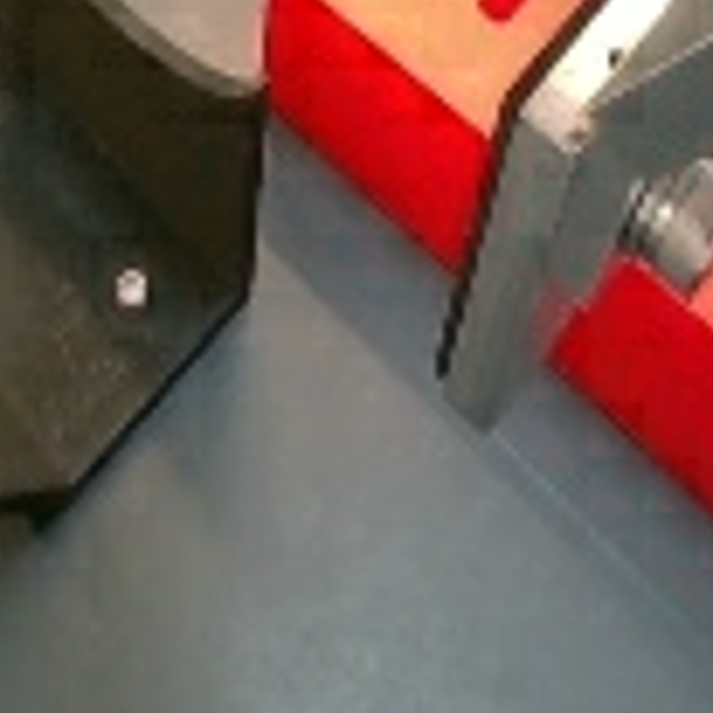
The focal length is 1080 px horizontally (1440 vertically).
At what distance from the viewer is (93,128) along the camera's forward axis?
345 mm

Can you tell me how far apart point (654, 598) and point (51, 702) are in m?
0.169

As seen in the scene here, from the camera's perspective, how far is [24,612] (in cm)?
29.0

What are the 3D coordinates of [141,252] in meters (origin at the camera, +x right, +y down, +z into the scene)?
(-0.068, -0.025, 0.335)

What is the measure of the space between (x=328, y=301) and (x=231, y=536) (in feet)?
0.227

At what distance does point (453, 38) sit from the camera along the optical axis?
13.01 inches

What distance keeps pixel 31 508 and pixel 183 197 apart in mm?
85

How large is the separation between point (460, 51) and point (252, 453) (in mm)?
109

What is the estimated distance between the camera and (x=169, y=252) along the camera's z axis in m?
0.336

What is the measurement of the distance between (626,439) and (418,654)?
0.279 feet

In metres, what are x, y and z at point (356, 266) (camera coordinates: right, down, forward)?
(-0.001, -0.022, 0.354)

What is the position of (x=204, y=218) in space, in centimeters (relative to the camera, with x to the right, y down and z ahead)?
(-4.6, -3.2, 32.5)

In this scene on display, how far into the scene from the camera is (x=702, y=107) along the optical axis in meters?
0.101

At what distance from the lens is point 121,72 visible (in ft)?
1.039

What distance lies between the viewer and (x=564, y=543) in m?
0.325

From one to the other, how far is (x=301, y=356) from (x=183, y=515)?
5.5cm

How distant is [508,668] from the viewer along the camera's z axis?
307mm

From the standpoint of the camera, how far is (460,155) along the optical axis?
12.90 inches
